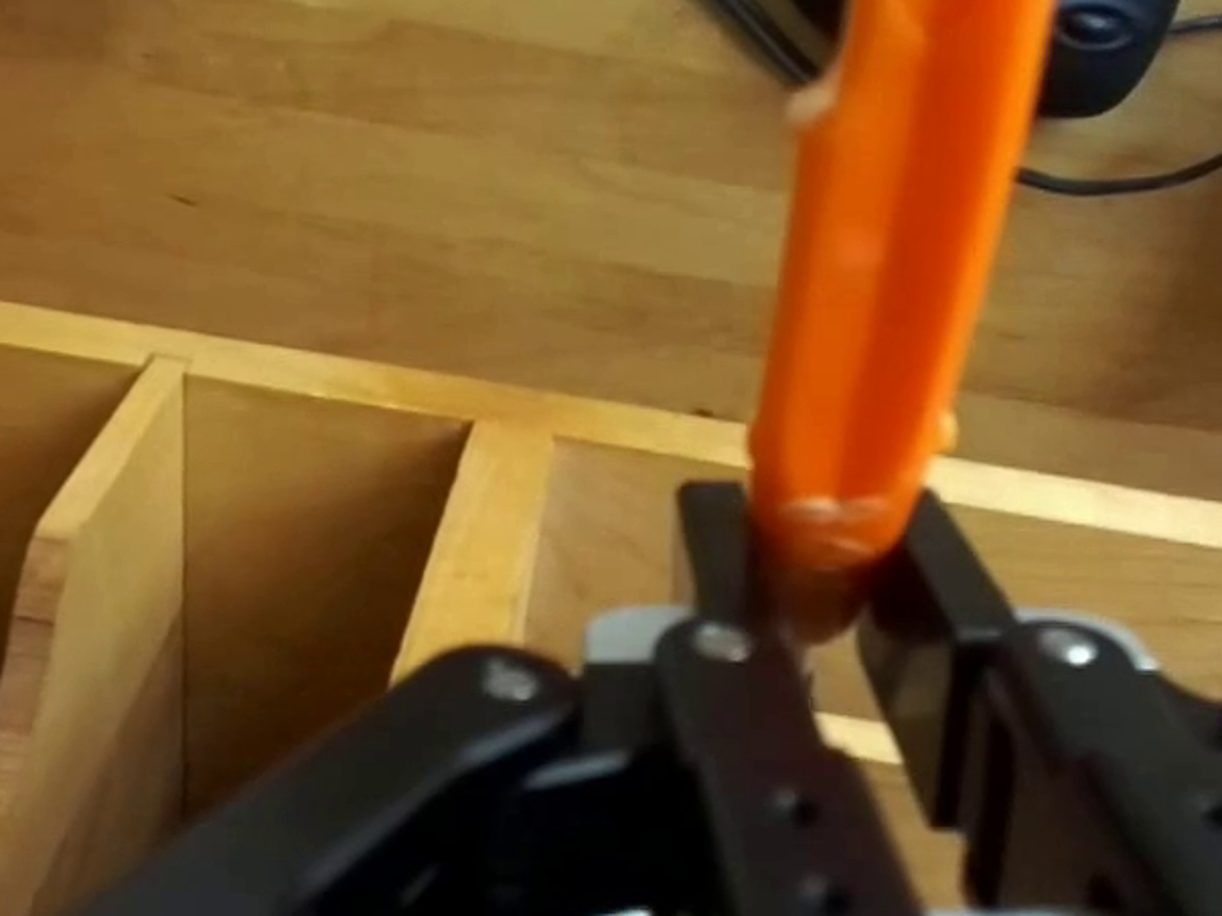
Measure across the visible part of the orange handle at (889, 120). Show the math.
True size: about 2.0 cm
Opposite edges: (801, 99), (1022, 153)
Size in pixels = sqrt((1022 - 801)^2 + (153 - 99)^2) = 228 px
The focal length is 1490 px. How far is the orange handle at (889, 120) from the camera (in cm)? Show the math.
Depth = focal length * true size / size in pixels = 1490 * 2.0 / 228 = 13.1 cm
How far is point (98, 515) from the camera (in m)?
0.278
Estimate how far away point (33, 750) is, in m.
0.263
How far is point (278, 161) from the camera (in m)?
0.469
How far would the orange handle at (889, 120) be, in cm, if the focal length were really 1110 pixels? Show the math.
Depth = focal length * true size / size in pixels = 1110 * 2.0 / 228 = 9.7 cm
